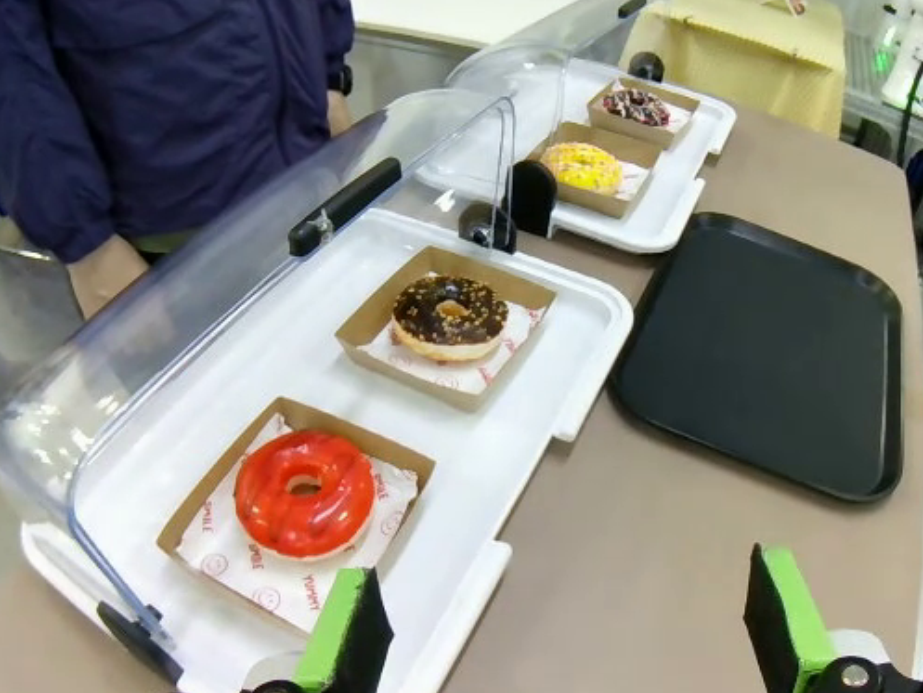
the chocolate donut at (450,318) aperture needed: 9.3 centimeters
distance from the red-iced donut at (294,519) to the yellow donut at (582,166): 52.7 centimeters
